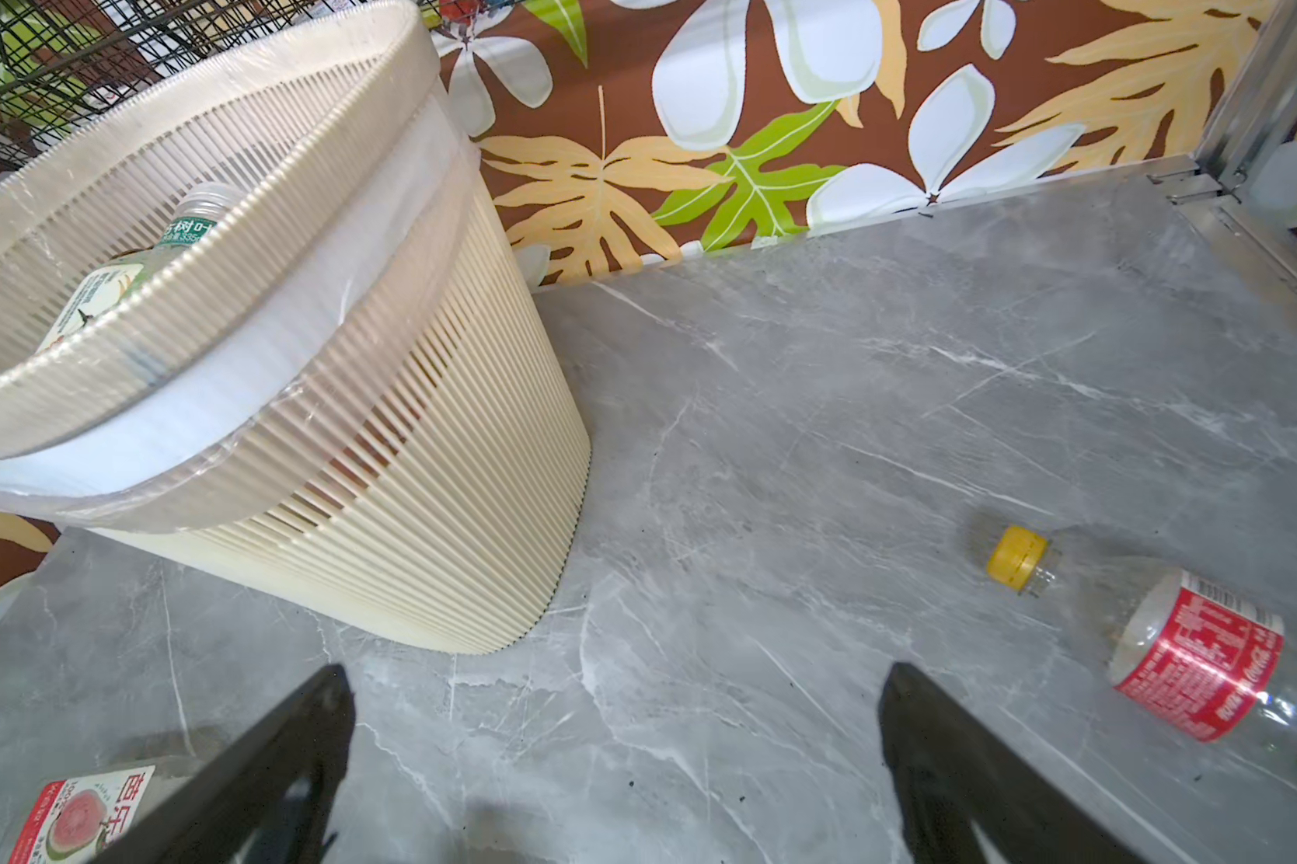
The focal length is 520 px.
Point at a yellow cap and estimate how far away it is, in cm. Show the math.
Position in the image: (1018, 551)
Endpoints: (1002, 583), (1030, 531)
Size in the image = √((1030 - 1002)² + (583 - 531)²) = 59 px
Physical size ≈ 2.9 cm
Distance = focal length · physical size / size in the image = 520 · 2.9 / 59 = 25.6 cm
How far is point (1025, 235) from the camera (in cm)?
43.9
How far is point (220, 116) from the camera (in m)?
0.32
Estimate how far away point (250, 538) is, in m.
0.20
